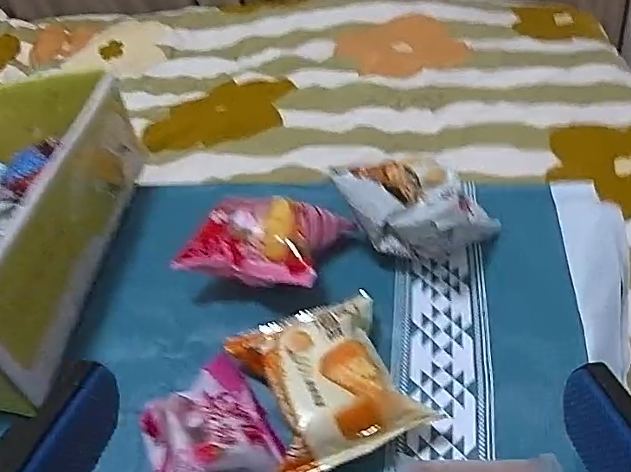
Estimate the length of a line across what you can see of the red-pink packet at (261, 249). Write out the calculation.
Actual span ≈ 7.0 cm
Opposite edges: (252, 287), (275, 196)
Span in pixels = sqrt((275 - 252)^2 + (287 - 196)^2) = 94 px
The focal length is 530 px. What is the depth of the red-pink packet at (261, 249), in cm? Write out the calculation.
Distance from the camera = focal length * actual span / span in pixels = 530 * 7.0 / 94 = 39.5 cm
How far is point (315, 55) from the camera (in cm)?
104.7
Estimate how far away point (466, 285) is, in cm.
39.5
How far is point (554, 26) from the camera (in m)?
1.087
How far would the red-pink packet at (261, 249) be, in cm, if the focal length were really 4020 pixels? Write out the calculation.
Distance from the camera = focal length * actual span / span in pixels = 4020 * 7.0 / 94 = 299.4 cm
